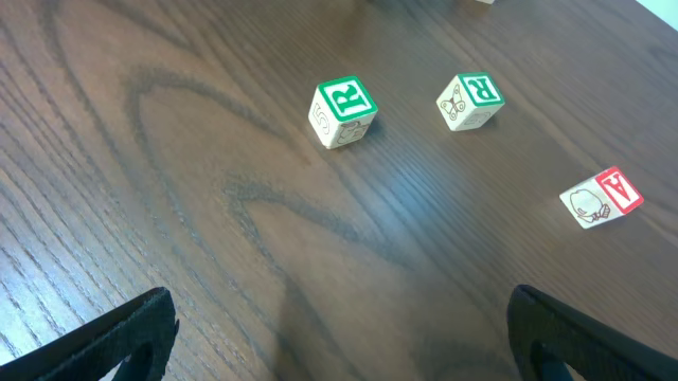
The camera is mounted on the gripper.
Does reaching the white cube at [601, 200] mean moving the hand left or right?
a: left
b: right
=> b
The white cube at [601, 200] — how far ahead of the fingertips along the approach axis?
a: 3.8 inches
b: 5.4 inches
=> b
